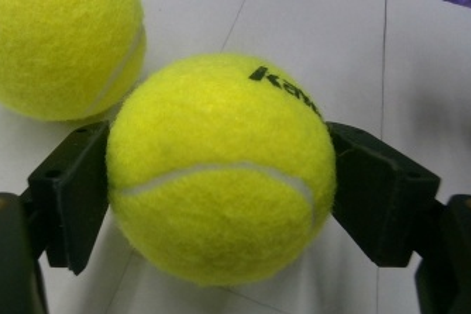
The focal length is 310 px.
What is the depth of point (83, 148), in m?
0.080
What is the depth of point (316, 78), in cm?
17.1
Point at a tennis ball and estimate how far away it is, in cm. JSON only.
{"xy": [222, 154], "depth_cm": 5.9}
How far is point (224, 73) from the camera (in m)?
0.066
